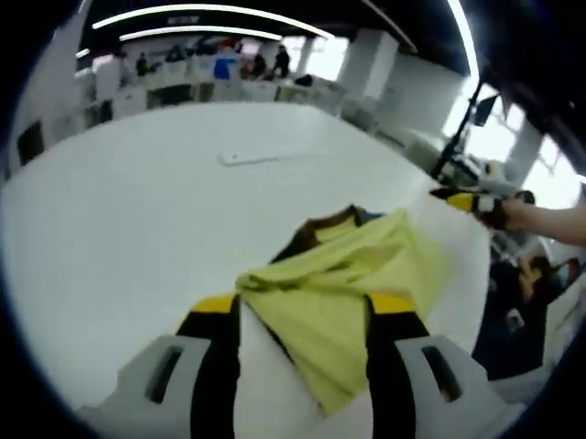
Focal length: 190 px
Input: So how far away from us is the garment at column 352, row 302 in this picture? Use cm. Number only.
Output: 20.4
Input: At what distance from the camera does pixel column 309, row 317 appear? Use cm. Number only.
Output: 17.5
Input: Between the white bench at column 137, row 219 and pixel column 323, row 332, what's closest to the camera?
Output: pixel column 323, row 332
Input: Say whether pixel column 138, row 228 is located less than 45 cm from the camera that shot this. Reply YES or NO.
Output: YES
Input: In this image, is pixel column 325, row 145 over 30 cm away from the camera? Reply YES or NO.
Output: YES
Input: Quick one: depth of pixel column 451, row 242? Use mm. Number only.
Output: 371
